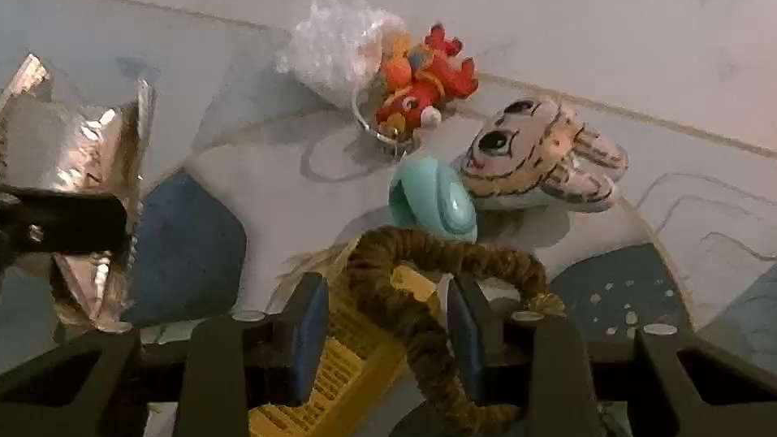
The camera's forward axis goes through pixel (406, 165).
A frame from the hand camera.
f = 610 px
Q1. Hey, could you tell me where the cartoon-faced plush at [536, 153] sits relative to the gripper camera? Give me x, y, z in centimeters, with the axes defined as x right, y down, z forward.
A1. (4.7, 0.1, 19.7)

